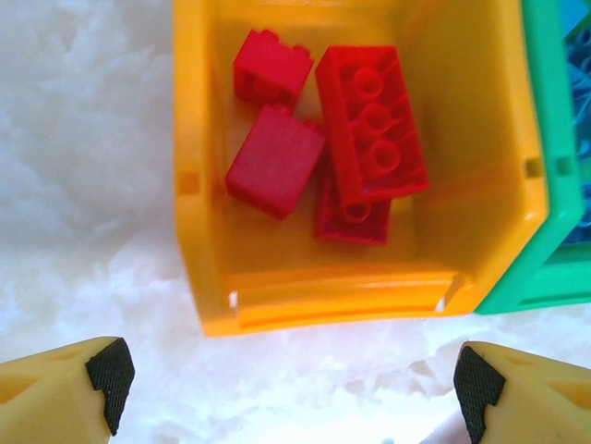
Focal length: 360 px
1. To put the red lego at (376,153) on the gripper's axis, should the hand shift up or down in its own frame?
To aim directly at the red lego at (376,153), the end effector must shift, in its own frame, up.
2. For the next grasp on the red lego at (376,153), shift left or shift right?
The red lego at (376,153) is positioned to the gripper's right.
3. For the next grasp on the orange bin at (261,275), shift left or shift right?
The orange bin at (261,275) is positioned to the gripper's left.
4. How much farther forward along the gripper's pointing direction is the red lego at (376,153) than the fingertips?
The forward distance from the fingertips along the gripper's axis to the red lego at (376,153) is 0.077 m.
